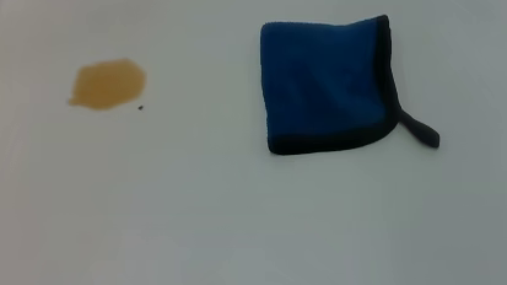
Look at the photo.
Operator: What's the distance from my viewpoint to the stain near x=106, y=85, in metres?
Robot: 0.608 m
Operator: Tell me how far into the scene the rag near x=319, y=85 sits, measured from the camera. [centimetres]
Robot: 58.3 cm
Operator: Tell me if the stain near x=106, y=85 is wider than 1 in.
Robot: Yes
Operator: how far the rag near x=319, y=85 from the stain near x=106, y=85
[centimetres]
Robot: 17.5 cm
